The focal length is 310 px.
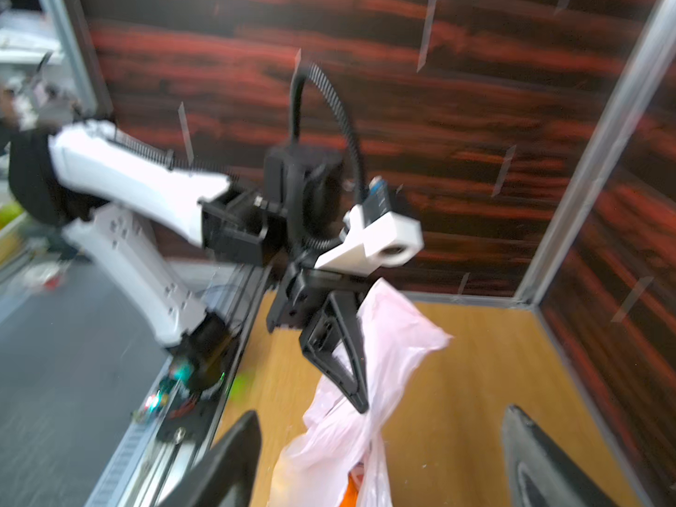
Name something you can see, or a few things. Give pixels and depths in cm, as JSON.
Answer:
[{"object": "grey floor", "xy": [17, 381], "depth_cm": 61.5}]

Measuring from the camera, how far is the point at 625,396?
1.726 ft

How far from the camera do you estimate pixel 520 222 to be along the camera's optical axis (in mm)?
732

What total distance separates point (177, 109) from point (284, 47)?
247 millimetres

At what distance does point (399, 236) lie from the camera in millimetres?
210

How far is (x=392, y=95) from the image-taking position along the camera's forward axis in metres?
0.60

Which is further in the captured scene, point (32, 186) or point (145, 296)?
point (145, 296)

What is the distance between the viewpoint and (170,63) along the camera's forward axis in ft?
2.00

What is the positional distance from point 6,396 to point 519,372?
3.072 ft

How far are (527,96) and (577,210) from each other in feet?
0.94

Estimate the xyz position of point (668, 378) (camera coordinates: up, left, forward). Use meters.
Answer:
(-0.192, -0.538, 0.447)

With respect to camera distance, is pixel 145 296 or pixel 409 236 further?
pixel 145 296

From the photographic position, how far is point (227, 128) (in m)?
0.67

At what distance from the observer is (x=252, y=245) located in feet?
1.08

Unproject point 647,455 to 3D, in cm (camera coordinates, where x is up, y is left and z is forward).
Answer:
(-32.7, -53.1, 47.9)

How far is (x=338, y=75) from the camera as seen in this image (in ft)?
1.93

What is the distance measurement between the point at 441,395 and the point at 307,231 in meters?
0.47

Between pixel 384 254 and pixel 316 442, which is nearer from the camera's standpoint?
pixel 384 254
